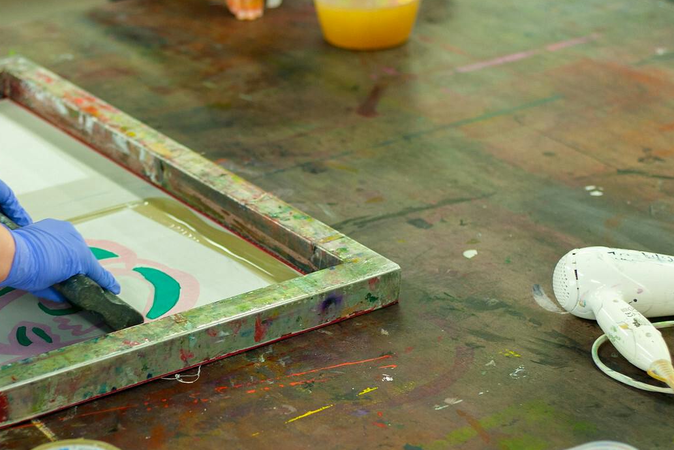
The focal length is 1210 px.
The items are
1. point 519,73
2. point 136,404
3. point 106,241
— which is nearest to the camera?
point 136,404

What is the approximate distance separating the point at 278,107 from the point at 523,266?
571 millimetres

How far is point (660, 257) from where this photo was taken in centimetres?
131

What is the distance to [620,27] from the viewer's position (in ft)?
7.00

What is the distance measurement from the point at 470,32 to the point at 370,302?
36.6 inches

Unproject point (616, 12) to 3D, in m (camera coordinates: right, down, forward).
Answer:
(0.49, -0.38, 2.20)

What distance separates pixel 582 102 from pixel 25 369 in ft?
3.37

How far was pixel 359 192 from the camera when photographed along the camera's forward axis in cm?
157

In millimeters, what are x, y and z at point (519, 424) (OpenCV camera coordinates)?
(168, 185, 1129)

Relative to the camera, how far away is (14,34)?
2.09 m

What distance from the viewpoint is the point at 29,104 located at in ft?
6.08

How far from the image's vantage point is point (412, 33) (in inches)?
83.5

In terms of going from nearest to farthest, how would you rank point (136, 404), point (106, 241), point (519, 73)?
point (136, 404)
point (106, 241)
point (519, 73)

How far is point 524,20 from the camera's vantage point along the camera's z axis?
217cm

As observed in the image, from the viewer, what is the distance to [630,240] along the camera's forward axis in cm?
146

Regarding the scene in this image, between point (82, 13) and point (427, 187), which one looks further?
point (82, 13)

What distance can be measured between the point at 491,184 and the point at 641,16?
2.45 ft

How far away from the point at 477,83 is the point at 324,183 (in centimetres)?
43

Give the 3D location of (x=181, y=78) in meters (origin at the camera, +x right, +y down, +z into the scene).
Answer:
(-0.25, -0.23, 1.93)

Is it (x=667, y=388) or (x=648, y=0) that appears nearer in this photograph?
(x=667, y=388)

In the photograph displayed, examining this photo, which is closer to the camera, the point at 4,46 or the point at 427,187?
the point at 427,187

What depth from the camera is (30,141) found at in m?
1.76

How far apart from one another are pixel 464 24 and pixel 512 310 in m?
0.95
